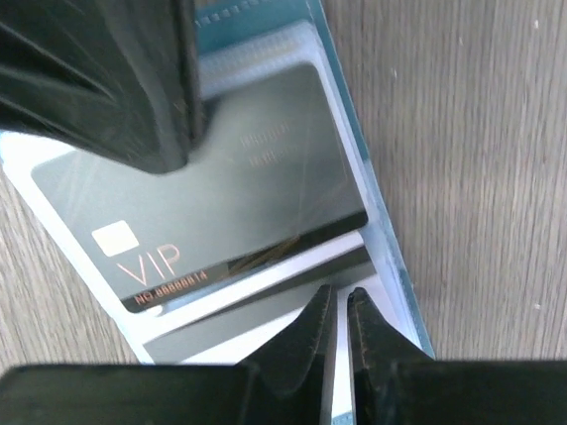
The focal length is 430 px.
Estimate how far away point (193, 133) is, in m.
0.11
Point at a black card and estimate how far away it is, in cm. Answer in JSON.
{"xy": [176, 230], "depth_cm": 12.8}
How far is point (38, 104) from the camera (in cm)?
8.2
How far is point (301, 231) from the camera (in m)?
0.14
